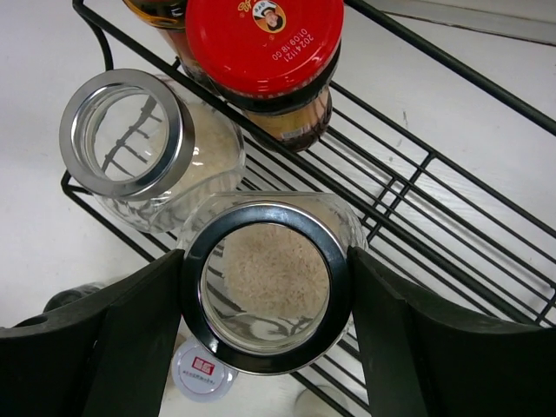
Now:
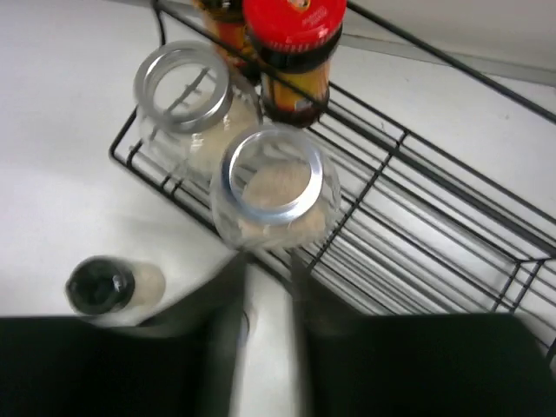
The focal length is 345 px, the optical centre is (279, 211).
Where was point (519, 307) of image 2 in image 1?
hidden
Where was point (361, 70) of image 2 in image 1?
[381, 43]
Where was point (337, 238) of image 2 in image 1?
hidden
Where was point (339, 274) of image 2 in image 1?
hidden
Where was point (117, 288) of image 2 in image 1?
hidden
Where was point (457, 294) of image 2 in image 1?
hidden
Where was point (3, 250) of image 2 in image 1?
out of view
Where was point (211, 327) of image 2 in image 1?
on the gripper
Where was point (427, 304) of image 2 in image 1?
hidden
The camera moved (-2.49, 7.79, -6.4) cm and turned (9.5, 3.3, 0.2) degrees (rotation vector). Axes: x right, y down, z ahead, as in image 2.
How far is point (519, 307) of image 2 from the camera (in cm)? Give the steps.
Same point in image 1: hidden, so can't triangulate
Depth by eye ~ 42.0 cm
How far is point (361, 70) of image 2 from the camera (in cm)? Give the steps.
Same point in image 1: (381, 43)
Lens distortion: small
Without the rotation = (381, 43) rotated by (-9.5, -3.3, -0.2) degrees = (354, 111)
Parallax in y = 111 - 70 = 41 px
Pixels from centre = 111 - 211 = -100 px
Depth = (focal length * move down - pixels from centre * move ahead) / parallax = (345 * 7.79 - (-100) * (-6.4)) / 41 = (2687.55 - 640) / 41 = 2047.55 / 41 = 49.9 cm
